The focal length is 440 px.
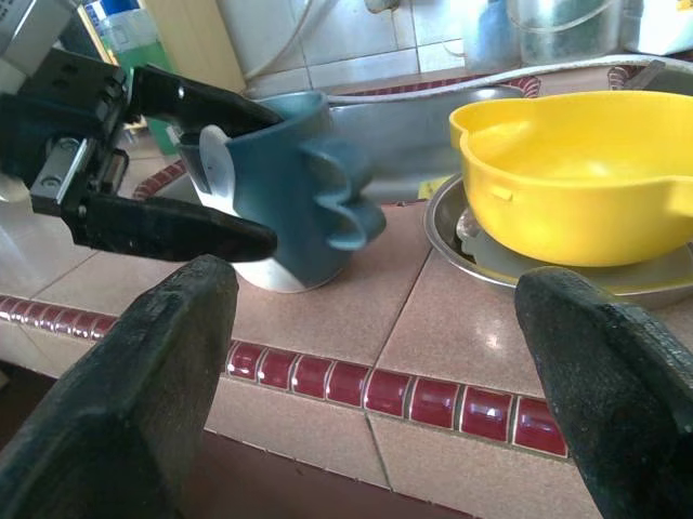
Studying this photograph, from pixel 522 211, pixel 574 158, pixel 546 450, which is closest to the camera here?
pixel 546 450

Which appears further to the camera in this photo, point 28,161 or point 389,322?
point 389,322

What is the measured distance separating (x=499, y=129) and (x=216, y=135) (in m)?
0.15

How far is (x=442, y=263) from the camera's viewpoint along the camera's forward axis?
0.24 meters

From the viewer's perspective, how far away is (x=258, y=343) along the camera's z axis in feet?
0.74

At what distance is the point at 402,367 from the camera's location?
190 mm

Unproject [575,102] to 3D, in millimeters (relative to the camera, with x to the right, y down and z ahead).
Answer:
(120, -79, 227)

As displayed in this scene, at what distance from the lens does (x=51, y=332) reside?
301mm

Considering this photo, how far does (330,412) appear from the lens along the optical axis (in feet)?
0.64

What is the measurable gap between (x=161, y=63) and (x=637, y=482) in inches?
24.38

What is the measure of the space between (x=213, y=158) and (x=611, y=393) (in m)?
0.17

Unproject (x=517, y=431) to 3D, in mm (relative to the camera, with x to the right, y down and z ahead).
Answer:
(62, 64, 155)

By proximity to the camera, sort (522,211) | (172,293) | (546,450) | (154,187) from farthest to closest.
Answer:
(154,187)
(522,211)
(546,450)
(172,293)

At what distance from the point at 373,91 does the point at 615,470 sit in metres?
0.61

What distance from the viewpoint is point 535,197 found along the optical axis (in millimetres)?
162

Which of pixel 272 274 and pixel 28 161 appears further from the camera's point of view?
pixel 272 274

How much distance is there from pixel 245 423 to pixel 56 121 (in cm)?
17.2

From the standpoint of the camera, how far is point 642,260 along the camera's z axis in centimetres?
16.6

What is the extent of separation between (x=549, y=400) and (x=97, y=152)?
0.568 ft

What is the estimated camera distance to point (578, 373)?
76 mm

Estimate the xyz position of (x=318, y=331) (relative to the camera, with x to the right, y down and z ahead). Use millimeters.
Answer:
(-13, 40, 222)

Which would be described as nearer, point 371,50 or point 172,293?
point 172,293

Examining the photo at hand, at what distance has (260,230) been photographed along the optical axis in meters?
0.18
